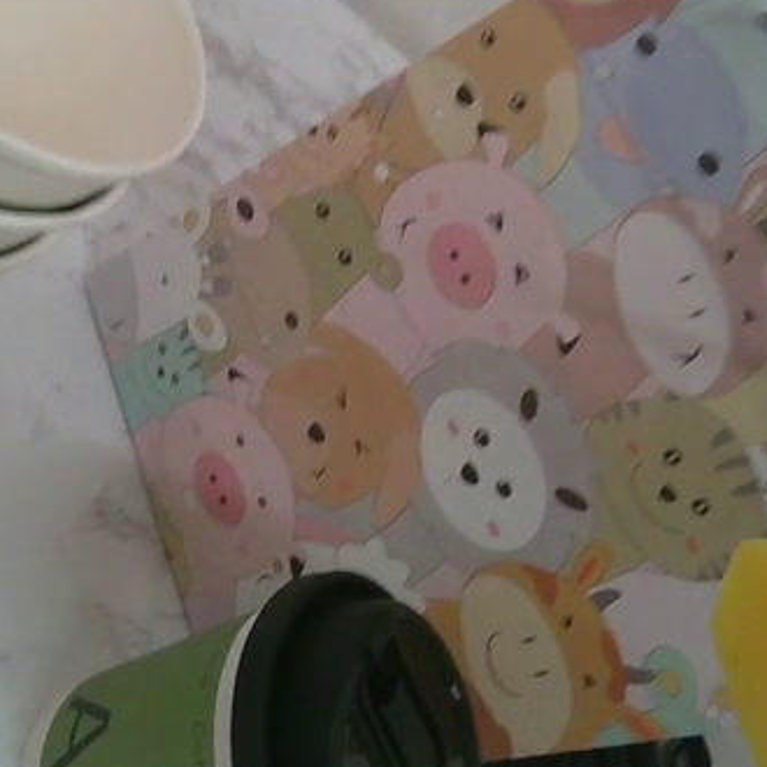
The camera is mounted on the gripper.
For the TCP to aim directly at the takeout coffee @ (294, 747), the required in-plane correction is 7 mm right and 118 mm down.
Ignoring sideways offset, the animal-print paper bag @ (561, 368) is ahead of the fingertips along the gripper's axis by 153 mm.
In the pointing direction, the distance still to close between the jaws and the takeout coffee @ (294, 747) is 60 mm.
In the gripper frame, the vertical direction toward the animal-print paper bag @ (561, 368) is down.
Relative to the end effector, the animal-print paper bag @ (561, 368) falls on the right.
